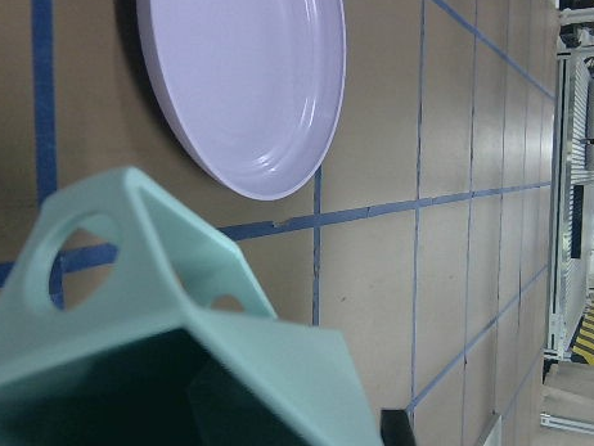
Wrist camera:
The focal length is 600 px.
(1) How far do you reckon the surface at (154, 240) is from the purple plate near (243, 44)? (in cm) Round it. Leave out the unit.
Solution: 26
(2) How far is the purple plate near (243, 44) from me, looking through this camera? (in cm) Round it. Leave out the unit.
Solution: 36
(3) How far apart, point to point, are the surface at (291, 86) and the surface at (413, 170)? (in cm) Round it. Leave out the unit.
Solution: 29
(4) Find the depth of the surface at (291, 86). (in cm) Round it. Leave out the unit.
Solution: 41
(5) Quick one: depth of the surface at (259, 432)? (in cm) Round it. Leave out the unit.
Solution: 19
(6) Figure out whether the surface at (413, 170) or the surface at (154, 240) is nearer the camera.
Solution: surface at (154, 240)
